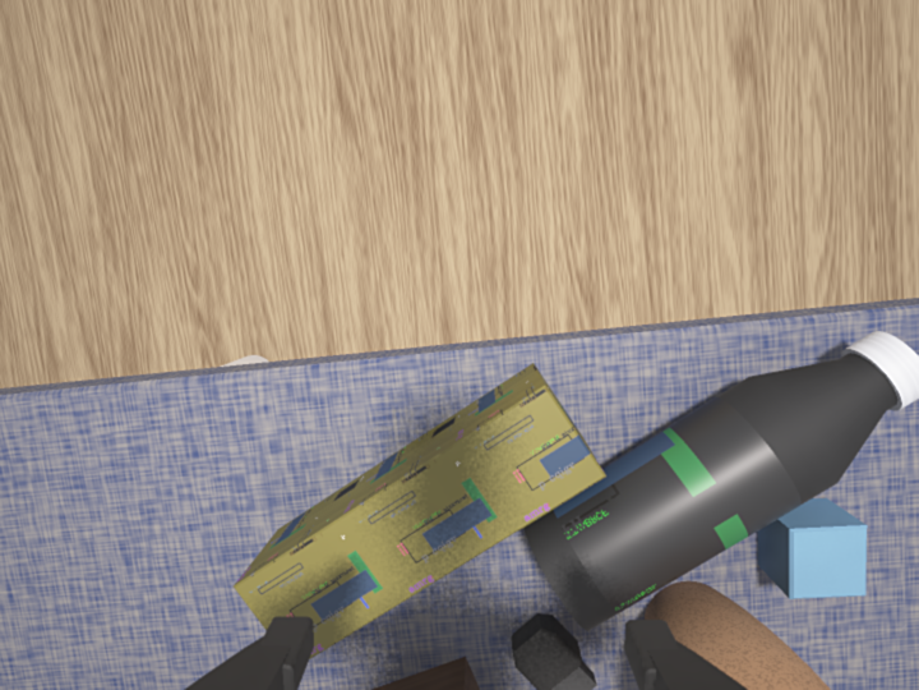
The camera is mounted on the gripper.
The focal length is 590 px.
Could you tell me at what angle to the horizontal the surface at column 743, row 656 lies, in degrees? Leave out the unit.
87
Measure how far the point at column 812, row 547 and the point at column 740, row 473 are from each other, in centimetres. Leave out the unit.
5.9
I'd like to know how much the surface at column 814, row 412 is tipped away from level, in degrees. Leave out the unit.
35
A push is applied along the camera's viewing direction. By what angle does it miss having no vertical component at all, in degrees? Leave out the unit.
82
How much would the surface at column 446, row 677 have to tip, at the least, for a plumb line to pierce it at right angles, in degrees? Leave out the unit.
90
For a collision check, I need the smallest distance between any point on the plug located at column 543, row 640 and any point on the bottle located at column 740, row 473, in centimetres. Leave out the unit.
1.9
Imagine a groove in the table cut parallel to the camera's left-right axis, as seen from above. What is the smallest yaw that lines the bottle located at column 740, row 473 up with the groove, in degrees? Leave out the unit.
34
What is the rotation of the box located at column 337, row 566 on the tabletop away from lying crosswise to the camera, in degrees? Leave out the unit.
34
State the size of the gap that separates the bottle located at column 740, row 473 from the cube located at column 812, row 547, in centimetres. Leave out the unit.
0.9
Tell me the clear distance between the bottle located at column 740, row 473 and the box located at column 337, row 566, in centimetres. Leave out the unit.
0.9
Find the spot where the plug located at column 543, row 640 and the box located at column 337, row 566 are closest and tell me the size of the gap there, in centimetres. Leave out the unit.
6.1
